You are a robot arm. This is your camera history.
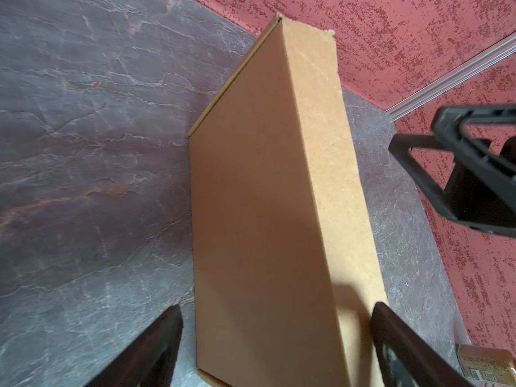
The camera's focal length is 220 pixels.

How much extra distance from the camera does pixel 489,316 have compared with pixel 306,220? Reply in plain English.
Just about 0.441 m.
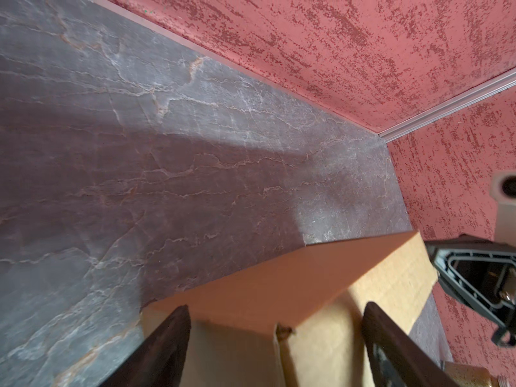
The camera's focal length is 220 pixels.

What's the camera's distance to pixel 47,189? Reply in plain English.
Looks like 0.152 m.
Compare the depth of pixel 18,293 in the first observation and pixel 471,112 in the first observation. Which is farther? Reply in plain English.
Pixel 18,293 in the first observation is further away.
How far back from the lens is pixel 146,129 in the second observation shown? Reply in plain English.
Maybe 0.204 m.
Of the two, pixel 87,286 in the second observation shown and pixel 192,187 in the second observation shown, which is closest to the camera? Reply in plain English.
The nearer one is pixel 87,286 in the second observation shown.
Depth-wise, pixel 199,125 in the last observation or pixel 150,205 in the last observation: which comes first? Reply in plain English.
Pixel 150,205 in the last observation is in front.
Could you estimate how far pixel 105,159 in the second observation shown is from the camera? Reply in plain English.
0.177 m, roughly.
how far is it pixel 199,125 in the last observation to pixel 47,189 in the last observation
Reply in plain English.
They're about 0.134 m apart.
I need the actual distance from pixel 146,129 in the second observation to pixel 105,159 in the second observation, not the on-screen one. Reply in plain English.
About 0.043 m apart.
